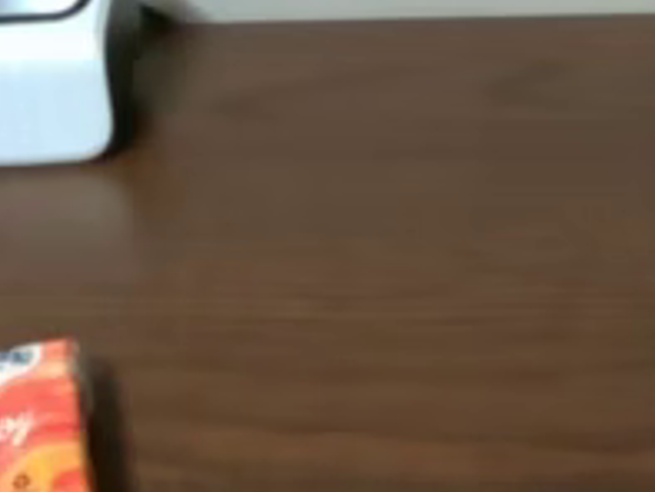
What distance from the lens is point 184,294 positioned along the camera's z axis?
414mm

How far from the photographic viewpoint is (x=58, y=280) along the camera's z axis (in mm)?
429

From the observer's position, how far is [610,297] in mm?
386

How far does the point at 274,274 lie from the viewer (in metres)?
0.418

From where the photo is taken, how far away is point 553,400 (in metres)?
0.346

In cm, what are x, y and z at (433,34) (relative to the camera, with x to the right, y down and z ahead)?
(5.9, -11.7, 58.8)

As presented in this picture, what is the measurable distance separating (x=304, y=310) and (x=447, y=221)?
77 millimetres

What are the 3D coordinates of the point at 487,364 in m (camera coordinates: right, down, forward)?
(0.054, 0.039, 0.364)

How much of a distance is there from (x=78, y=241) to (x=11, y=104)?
7.9 centimetres

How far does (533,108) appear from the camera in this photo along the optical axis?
0.508 meters

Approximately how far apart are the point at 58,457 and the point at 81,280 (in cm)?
13.0

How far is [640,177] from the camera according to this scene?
44.9 cm

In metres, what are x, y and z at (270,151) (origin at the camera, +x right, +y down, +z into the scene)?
(-0.025, -0.044, 0.498)

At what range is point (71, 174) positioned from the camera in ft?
1.634

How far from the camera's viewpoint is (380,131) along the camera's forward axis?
1.652 feet
